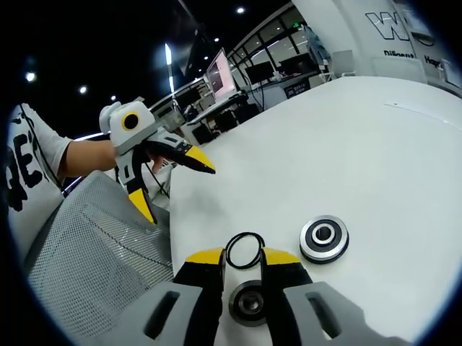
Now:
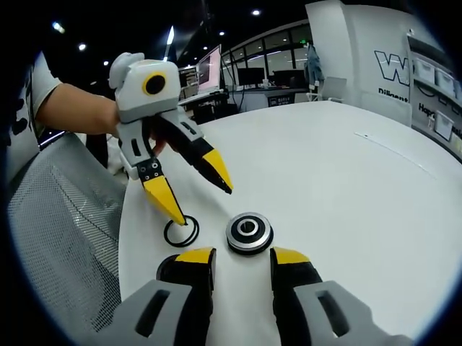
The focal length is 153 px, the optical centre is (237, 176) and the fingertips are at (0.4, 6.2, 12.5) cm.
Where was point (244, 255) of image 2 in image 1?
[320, 264]
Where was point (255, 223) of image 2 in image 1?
[330, 227]
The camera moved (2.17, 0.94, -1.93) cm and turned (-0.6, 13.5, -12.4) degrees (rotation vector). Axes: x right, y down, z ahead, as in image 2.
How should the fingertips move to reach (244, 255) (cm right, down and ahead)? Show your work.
Match in image 1: (320, 264)
Lens distortion: too large to triangulate
Estimated depth ~ 13.0 cm
Right of the camera ~ 0.6 cm
Down from the camera ~ 7.4 cm
Offset = (right, down, depth) - fingertips = (0.6, 7.4, 13.0) - (0.4, 6.2, 12.5) = (0.2, 1.2, 0.5) cm
Between the fingers? maybe
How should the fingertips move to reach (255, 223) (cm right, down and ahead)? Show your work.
Match in image 1: (330, 227)
Lens distortion: too large to triangulate
Estimated depth ~ 13.6 cm
Right of the camera = (x - centre x) * depth / focal length = (255 - 237) * 13.6 / 153 = 1.6 cm
Down from the camera = (y - centre y) * depth / focal length = (223 - 176) * 13.6 / 153 = 4.2 cm
Offset = (right, down, depth) - fingertips = (1.6, 4.2, 13.6) - (0.4, 6.2, 12.5) = (1.2, -2.0, 1.1) cm
Between the fingers? no
